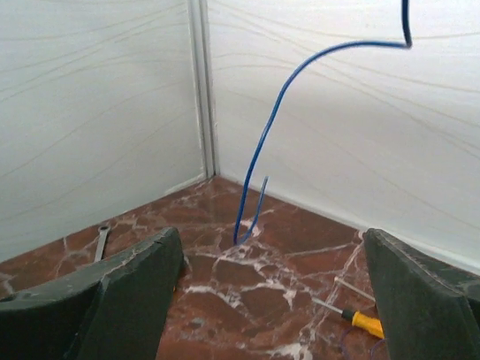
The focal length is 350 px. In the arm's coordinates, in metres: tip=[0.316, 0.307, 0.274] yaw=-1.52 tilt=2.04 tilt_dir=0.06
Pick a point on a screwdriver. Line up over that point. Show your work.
Screwdriver: at (371, 325)
Where the gripper would land: below the image
Gap right in the image ≈ 0.124 m
Gap up in the image ≈ 0.196 m
Image right, in the arm's axes = (cos(yaw), sin(yaw)) = (cos(-1.52), sin(-1.52)) = (0.051, -0.999)
Image up, in the arm's axes = (-sin(yaw), cos(yaw)) = (0.999, 0.051)
Move = gap right × image right + gap up × image up = 0.124 × (0.051, -0.999) + 0.196 × (0.999, 0.051) = (0.202, -0.114) m
New position = tip + move = (0.316, 0.307) + (0.202, -0.114) = (0.518, 0.193) m
Distance to move = √(0.202² + (-0.114)²) = 0.232 m
Lined up already (within 0.02 m)? 0.232 ≥ 0.02, so no
